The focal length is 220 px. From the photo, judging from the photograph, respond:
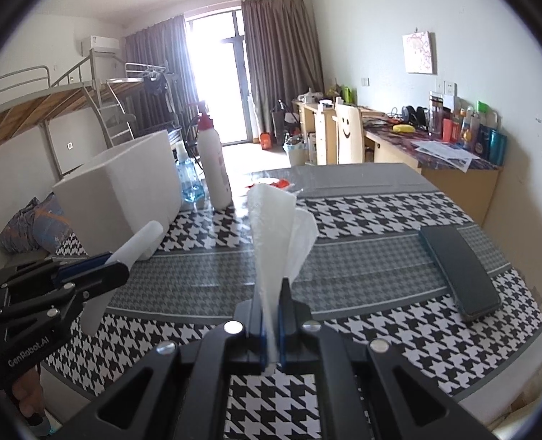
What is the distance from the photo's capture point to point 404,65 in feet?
3.500

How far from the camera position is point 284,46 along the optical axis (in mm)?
2787

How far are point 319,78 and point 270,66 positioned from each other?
820 millimetres

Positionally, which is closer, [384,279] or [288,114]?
[384,279]

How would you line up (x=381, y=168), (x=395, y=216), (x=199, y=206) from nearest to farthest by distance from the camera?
(x=395, y=216), (x=199, y=206), (x=381, y=168)

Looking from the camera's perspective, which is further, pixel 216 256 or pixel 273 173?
pixel 273 173

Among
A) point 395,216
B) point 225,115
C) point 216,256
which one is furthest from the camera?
point 225,115

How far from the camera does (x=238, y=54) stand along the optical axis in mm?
2960

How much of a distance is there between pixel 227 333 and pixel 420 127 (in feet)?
4.310

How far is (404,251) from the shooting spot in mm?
257

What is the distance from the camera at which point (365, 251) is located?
0.270m

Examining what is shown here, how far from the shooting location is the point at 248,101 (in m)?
3.444

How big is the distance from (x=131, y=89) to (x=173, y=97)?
0.824 m

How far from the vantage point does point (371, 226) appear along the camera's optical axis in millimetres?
311

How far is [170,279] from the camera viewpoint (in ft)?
0.870

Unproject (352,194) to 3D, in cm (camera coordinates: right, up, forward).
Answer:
(15.5, 5.0, 39.8)

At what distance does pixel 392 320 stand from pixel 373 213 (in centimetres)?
20.0

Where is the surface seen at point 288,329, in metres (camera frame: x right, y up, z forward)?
(0.007, -0.042, 0.077)

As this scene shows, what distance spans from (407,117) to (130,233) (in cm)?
135.2

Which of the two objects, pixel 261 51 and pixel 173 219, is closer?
pixel 173 219

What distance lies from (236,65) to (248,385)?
408.5 cm

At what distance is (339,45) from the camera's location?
2.027 m

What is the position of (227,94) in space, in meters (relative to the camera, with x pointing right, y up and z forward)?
(-0.749, 2.207, 3.354)
